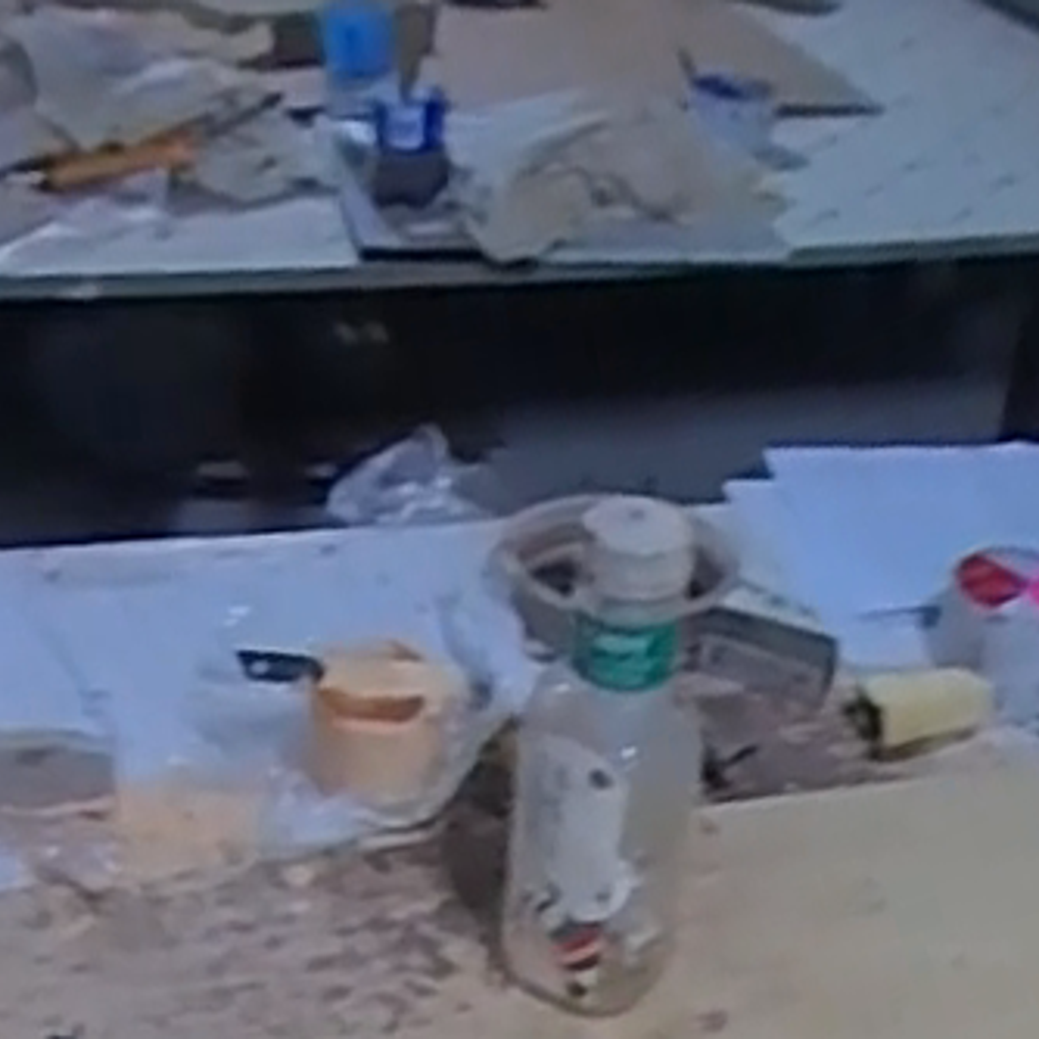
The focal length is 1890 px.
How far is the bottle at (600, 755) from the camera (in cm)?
71.0
